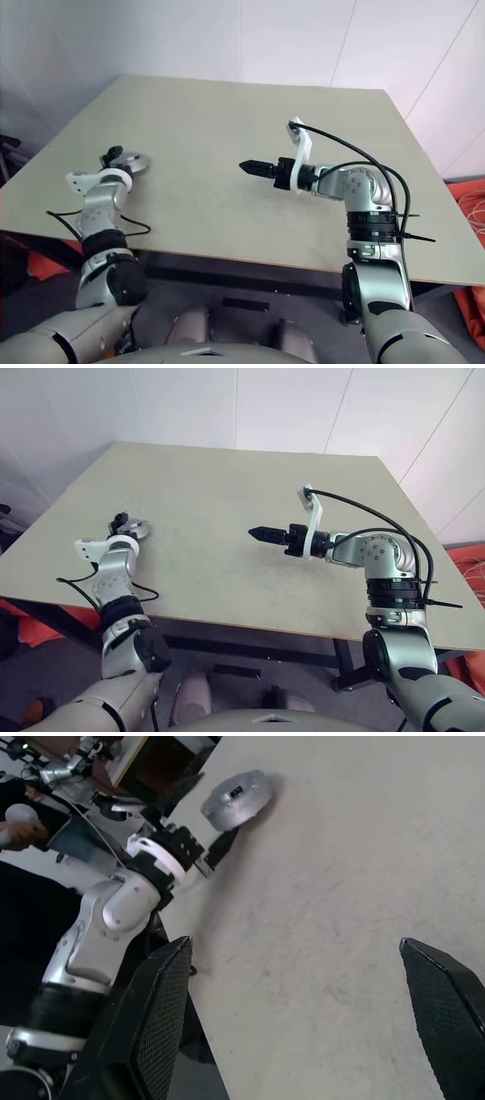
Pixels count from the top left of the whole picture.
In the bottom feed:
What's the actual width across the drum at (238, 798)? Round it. 9 centimeters
